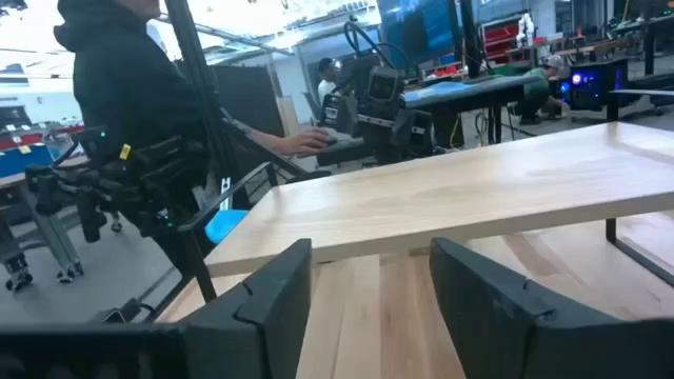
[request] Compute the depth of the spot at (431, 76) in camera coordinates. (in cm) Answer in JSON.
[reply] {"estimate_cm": 151.1}
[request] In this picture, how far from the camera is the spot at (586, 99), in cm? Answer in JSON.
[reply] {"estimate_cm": 411.8}
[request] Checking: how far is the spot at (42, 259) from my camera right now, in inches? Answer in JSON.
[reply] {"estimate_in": 136.1}
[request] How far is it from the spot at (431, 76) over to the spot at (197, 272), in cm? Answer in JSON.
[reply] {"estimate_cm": 148.5}
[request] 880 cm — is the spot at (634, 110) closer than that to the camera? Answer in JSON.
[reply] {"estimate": true}
